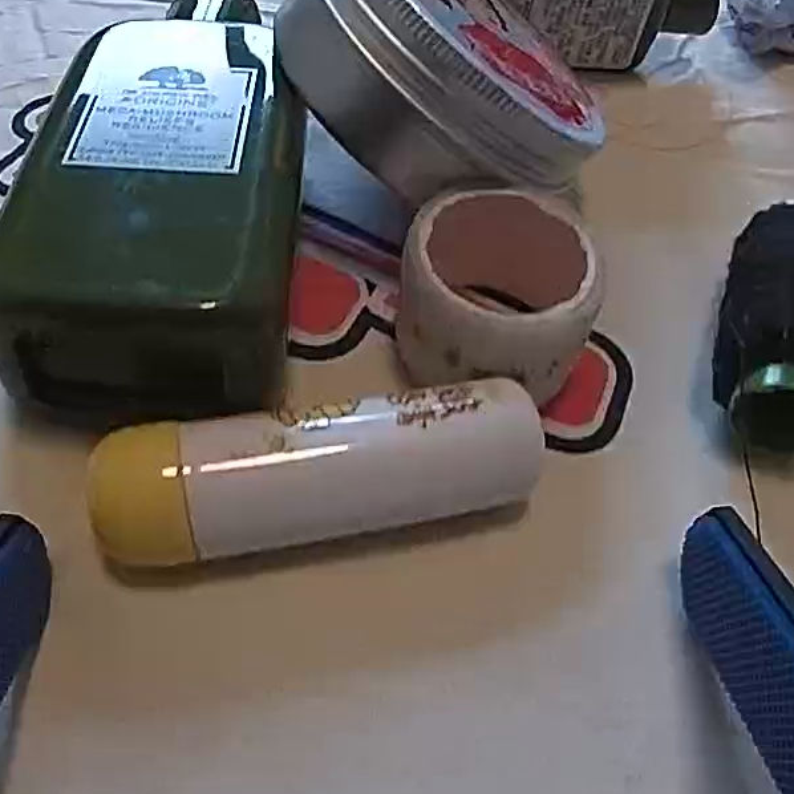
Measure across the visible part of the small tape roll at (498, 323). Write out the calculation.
Actual size: about 3.1 cm
Opposite edges: (402, 275), (599, 309)
Size in the image = sqrt((599 - 402)^2 + (309 - 275)^2) = 200 px
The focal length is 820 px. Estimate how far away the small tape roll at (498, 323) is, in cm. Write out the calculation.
Depth = focal length * actual size / size in the image = 820 * 3.1 / 200 = 12.7 cm
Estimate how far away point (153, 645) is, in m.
0.106
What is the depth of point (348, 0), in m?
0.133
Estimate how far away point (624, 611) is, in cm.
11.3
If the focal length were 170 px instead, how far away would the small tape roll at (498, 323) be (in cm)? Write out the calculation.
Depth = focal length * actual size / size in the image = 170 * 3.1 / 200 = 2.6 cm
